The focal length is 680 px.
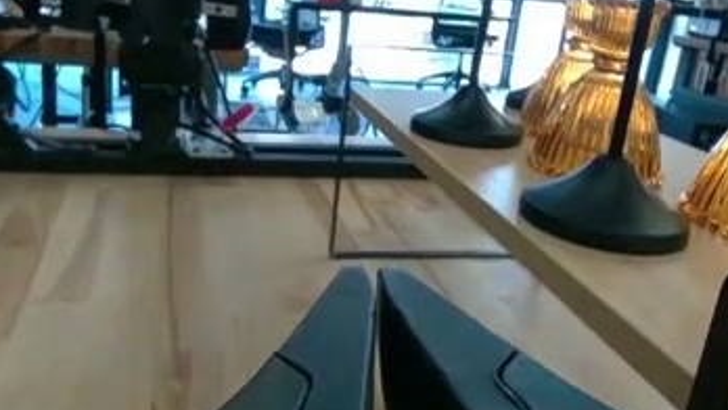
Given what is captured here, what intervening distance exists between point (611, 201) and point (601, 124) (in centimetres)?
8.2

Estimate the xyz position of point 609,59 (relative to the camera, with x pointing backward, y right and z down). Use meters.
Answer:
(-0.356, 0.126, -0.075)

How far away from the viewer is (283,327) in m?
0.471

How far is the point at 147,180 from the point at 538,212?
0.524m

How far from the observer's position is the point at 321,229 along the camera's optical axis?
642 millimetres

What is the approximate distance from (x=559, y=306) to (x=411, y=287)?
1.584 feet

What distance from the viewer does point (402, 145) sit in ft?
1.356

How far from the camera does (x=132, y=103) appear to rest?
0.712 m

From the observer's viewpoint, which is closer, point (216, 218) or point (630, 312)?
point (630, 312)

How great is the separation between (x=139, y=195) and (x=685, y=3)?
4280 millimetres

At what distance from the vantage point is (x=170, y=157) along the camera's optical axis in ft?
2.408

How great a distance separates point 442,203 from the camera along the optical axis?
75.3cm

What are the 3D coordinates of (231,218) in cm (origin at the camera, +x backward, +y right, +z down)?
(-64.0, -12.6, 1.3)

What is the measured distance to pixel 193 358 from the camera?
0.422m

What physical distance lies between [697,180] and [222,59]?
1.327 ft

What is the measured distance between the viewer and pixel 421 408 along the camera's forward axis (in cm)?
8.1

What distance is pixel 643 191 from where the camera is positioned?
28.7cm

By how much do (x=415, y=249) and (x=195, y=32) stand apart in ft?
0.892

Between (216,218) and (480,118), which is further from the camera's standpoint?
(216,218)

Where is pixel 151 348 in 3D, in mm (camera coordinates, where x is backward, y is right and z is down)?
(-426, -135, 91)

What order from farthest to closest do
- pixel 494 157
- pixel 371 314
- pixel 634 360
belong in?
pixel 494 157 → pixel 634 360 → pixel 371 314

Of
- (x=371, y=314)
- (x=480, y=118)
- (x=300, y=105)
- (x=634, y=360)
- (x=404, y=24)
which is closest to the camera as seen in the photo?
(x=371, y=314)

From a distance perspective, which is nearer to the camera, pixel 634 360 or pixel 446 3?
pixel 634 360
